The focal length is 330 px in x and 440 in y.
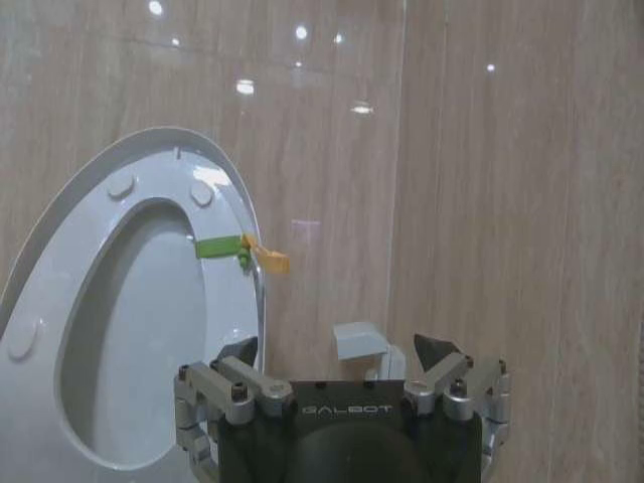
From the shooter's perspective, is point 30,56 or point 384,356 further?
point 30,56

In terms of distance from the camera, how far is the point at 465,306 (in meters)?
0.51

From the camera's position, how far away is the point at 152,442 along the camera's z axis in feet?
1.65

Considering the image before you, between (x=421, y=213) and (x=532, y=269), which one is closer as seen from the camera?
(x=532, y=269)

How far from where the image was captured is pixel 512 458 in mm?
372

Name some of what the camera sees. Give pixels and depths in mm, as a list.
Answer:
- raised lid (141, 333): 538 mm

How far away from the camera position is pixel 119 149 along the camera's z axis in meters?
0.57

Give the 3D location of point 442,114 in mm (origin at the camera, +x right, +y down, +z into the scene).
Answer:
(231, -196, 644)

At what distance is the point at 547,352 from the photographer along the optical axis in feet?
1.10

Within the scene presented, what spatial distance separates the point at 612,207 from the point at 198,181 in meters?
0.54

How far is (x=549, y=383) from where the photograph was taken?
0.33 m

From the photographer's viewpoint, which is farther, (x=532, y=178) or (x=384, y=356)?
(x=384, y=356)

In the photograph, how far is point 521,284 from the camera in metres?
0.38

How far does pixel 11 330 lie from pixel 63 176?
41.9cm

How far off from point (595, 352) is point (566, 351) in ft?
0.10

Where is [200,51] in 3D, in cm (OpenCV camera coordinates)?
(-31.3, -36.8, 81.9)

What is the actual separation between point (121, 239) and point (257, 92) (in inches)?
17.31

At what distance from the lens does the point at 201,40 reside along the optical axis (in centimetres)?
82.0
